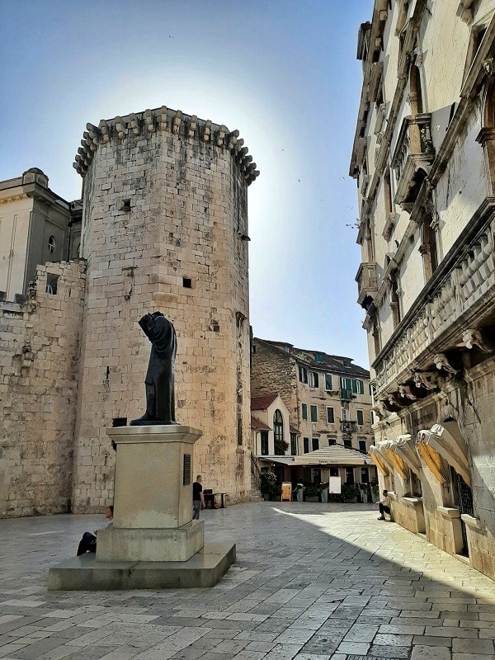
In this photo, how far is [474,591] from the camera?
267 inches

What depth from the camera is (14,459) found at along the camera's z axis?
20266 mm

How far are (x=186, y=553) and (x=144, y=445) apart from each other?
5.51 feet

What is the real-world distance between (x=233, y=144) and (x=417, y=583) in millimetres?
22854

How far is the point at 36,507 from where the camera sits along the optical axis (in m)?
20.5

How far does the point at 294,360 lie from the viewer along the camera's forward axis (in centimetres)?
3844

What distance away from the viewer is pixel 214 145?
25.4 metres

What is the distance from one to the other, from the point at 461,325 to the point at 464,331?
0.10 metres

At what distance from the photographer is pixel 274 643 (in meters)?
4.75

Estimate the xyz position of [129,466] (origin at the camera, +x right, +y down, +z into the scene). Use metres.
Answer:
(-1.79, 2.08, 7.86)

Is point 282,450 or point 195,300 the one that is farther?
point 282,450

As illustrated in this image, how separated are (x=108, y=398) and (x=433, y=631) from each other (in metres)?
18.2

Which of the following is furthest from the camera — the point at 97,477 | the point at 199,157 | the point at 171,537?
the point at 199,157

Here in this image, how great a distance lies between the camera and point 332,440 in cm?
4050

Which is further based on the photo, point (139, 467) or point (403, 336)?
point (403, 336)

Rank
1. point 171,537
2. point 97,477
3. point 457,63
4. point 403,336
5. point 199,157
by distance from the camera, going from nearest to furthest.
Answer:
point 171,537
point 457,63
point 403,336
point 97,477
point 199,157

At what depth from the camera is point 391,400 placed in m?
14.5

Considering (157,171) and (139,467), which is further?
(157,171)

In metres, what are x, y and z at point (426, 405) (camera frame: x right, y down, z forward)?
(3.97, 1.67, 11.38)

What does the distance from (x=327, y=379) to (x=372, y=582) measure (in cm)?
3457

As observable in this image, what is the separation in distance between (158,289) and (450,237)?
14683mm

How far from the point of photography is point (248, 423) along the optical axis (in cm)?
2525

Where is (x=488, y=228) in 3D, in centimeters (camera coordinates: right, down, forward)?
(284, -119, 605)
